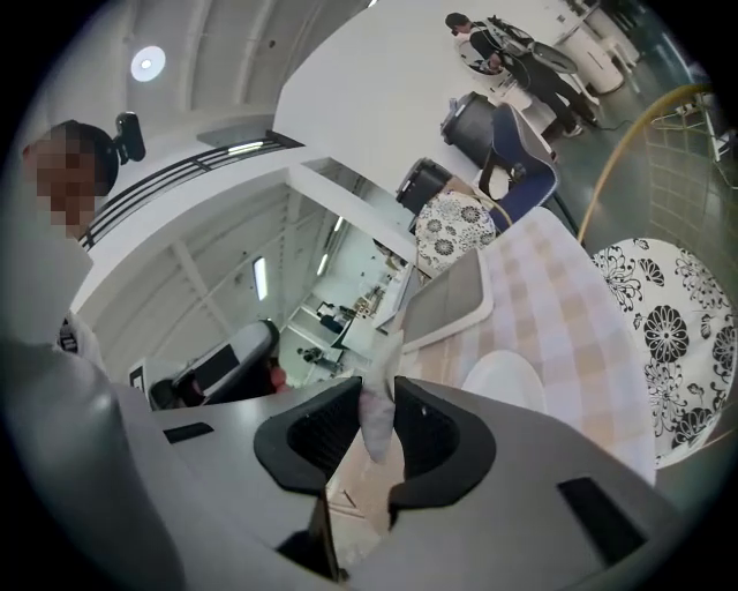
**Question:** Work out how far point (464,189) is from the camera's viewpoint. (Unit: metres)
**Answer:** approximately 1.3 m

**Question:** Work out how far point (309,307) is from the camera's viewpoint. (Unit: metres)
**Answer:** approximately 5.2 m

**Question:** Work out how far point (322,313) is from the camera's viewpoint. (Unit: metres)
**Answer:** approximately 5.3 m

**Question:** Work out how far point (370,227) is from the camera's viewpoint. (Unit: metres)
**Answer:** approximately 1.9 m

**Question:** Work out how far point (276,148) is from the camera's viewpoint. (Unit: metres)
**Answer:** approximately 2.2 m

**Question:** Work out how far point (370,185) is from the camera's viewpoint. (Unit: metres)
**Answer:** approximately 4.5 m

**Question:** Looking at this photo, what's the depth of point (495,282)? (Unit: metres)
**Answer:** approximately 0.3 m

